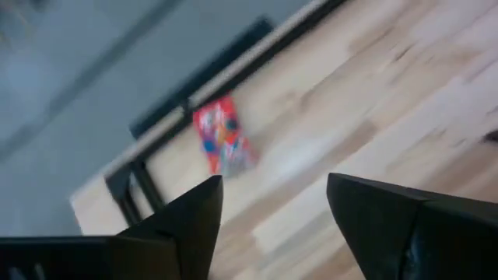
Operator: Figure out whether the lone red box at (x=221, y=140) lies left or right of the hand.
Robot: left
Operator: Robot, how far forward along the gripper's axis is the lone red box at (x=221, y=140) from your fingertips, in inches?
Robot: around 12.0 inches
